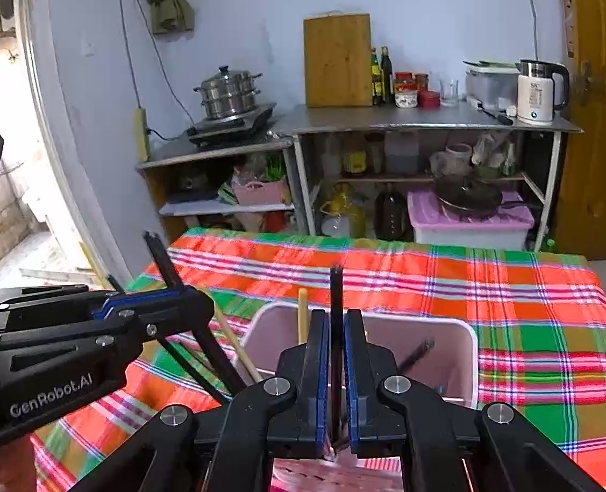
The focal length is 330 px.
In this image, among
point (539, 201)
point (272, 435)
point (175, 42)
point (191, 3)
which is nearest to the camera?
point (272, 435)

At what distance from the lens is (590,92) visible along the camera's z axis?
0.817 metres

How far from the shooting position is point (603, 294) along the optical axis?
1.042 feet

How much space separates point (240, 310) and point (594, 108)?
4.762 feet

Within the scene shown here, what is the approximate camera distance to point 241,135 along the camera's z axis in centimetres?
121.9

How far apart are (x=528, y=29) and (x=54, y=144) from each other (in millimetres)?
2088

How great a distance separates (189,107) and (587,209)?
206.7 cm

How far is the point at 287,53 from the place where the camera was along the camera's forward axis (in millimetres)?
1387

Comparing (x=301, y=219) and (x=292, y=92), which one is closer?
(x=301, y=219)

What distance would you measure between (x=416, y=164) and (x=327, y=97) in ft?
1.696

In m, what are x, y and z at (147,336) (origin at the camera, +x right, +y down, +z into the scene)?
(-0.068, 0.039, 0.129)

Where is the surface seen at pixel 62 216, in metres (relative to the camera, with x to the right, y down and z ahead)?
(-1.164, -0.128, 1.281)

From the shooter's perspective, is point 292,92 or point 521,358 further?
point 292,92

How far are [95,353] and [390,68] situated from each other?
1.522 meters

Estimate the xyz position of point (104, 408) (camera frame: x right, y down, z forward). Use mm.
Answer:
(-248, 198, 316)

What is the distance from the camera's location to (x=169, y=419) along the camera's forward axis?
2.71 inches

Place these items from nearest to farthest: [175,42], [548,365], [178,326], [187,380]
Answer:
[178,326]
[548,365]
[187,380]
[175,42]

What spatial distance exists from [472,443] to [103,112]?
1.464 m

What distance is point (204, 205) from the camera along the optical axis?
1.442 meters

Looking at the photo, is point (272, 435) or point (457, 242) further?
point (457, 242)

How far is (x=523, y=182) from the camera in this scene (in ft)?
4.199

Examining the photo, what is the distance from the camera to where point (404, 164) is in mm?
1420

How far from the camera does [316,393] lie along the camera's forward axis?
8.0 cm
